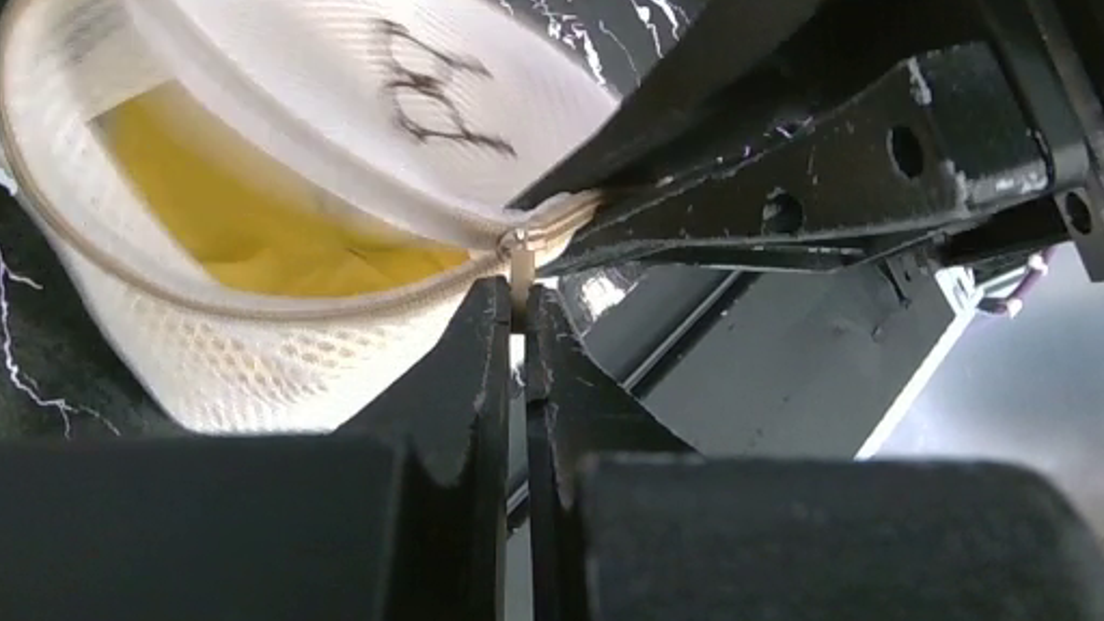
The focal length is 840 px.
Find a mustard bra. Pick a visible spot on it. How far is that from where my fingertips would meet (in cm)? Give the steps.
Where the fingertips would meet: at (522, 296), depth ≈ 14.9 cm
Mustard bra: at (229, 214), depth ≈ 18.6 cm
Ahead = object depth − fingertip depth = 18.6 − 14.9 = 3.7 cm
Right of the fingertips ≈ -6.6 cm
Down from the fingertips ≈ -1.3 cm
Straight-line distance = √(ahead² + right² + down²) = √(3.7² + (-6.6)² + (-1.3)²) = 7.7 cm
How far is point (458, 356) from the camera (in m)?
0.103
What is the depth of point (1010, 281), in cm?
53.9
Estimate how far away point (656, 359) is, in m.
0.400
